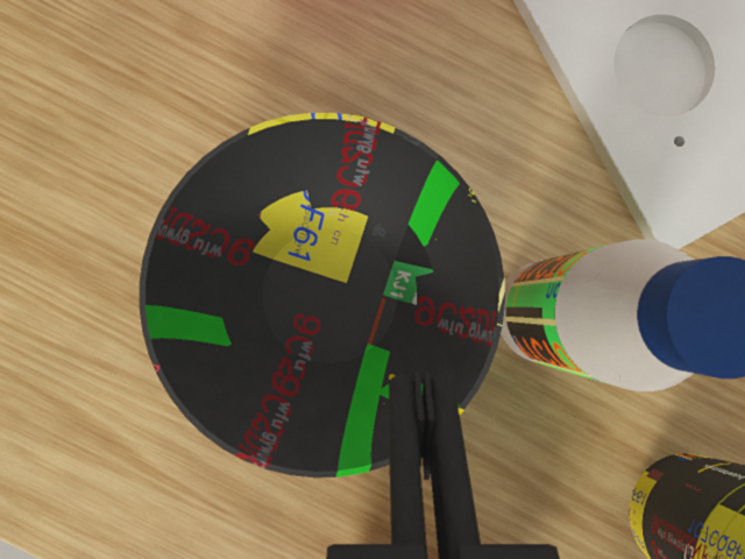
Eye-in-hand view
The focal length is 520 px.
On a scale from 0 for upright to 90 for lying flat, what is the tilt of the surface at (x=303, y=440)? approx. 21 deg
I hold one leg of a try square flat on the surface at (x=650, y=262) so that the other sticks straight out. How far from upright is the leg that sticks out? approx. 65 deg
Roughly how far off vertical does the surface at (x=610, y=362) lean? approx. 25 deg
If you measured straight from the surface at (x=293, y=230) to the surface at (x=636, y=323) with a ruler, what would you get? approx. 14 cm
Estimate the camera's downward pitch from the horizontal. approx. 86 deg
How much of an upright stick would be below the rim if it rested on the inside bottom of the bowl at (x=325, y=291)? approx. 6 cm
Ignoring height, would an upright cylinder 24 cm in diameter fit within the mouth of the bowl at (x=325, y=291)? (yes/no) no
